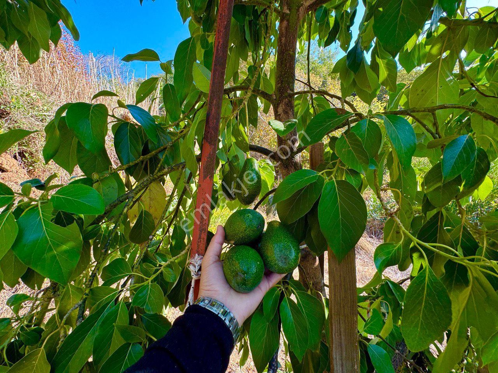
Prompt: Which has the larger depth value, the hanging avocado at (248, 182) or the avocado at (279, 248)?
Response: the hanging avocado

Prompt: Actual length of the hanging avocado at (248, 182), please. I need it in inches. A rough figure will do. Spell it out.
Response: four inches

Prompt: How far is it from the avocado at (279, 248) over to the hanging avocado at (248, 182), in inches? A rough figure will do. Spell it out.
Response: seven inches

